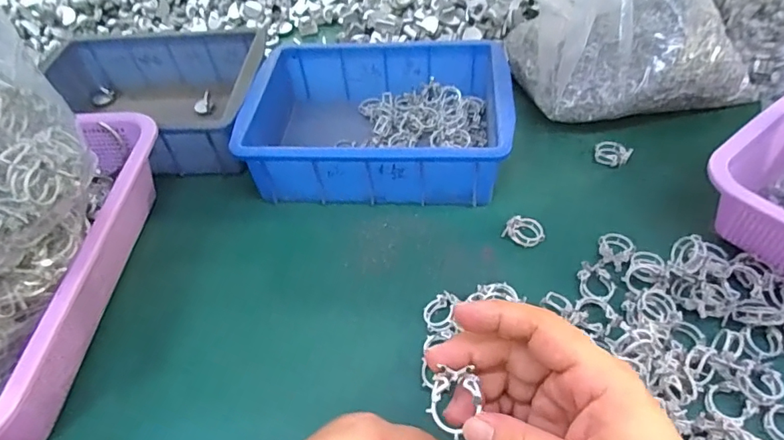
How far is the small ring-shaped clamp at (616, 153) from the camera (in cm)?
46.9
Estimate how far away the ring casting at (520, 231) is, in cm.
41.8
